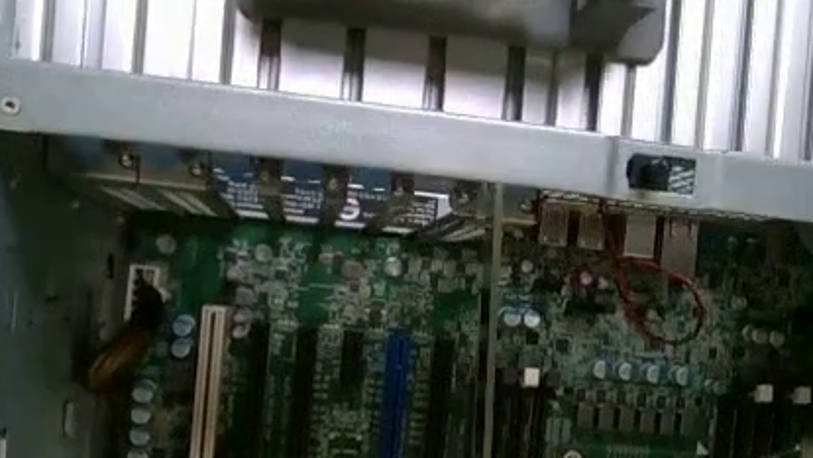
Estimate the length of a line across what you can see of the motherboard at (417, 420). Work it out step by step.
Real size ≈ 27.6 cm
Edges: (120, 430), (715, 410)
Size in pixels = √((715 − 120)² + (430 − 410)²) = 595 px
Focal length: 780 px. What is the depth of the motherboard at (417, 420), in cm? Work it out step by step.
Distance = focal length × real size / size in pixels = 780 × 27.6 / 595 = 36.2 cm
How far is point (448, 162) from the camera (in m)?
0.200
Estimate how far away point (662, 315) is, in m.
0.368
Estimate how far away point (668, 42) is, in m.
0.390
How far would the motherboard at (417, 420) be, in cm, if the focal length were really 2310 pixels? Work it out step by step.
Distance = focal length × real size / size in pixels = 2310 × 27.6 / 595 = 107.2 cm
